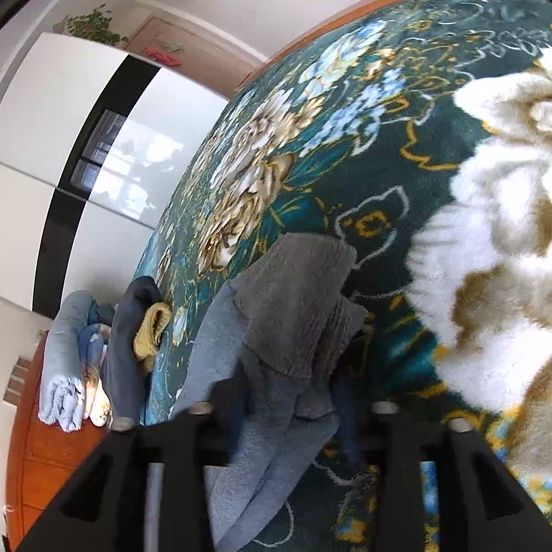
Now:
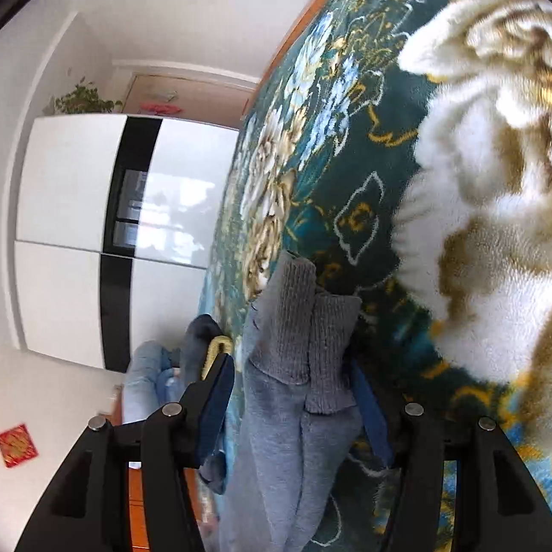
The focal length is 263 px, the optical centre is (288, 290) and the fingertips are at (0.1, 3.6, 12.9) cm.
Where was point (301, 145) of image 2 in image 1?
[308, 133]
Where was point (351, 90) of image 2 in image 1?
[390, 100]
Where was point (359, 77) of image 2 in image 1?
[403, 92]
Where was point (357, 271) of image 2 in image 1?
[358, 277]
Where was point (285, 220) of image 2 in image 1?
[269, 201]
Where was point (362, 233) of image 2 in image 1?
[372, 241]
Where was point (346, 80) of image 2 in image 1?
[385, 89]
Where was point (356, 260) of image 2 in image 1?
[359, 266]
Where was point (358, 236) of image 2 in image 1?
[366, 242]
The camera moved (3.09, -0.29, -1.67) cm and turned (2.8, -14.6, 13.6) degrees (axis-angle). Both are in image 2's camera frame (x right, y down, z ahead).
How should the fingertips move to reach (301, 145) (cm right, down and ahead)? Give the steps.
Match in image 1: (308, 133)
Lens distortion: too large to triangulate
Depth ≈ 26.1 cm
Right of the camera ≈ 1.5 cm
Down from the camera ≈ -16.2 cm
Offset = (right, down, depth) - fingertips = (1.5, -16.2, 26.1) - (0.1, 3.6, 12.9) = (1.4, -19.8, 13.2) cm
Between the fingers? no
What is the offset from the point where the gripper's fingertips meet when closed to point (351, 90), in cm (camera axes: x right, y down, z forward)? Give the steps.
Match in image 1: (390, 100)
Lens distortion: large, but it has little effect on this depth
Corrected for the turn = (390, 100) rotated by (-2.8, 14.6, -13.6) degrees = (417, 70)
Parallax in x = 417 - 351 = 66 px
Pixels from centre = 417 - 288 = 129 px
Depth = (focal length * move right - pixels from centre * move ahead) / parallax = (263 * 3.09 - 129 * (-1.67)) / 66 = (812.67 - (-215.43)) / 66 = 1028.1 / 66 = 15.6 cm
Right of the camera ≈ 4.9 cm
Down from the camera ≈ -15.6 cm
Offset = (right, down, depth) - fingertips = (4.9, -15.6, 15.6) - (0.1, 3.6, 12.9) = (4.8, -19.2, 2.7) cm
Between the fingers? no
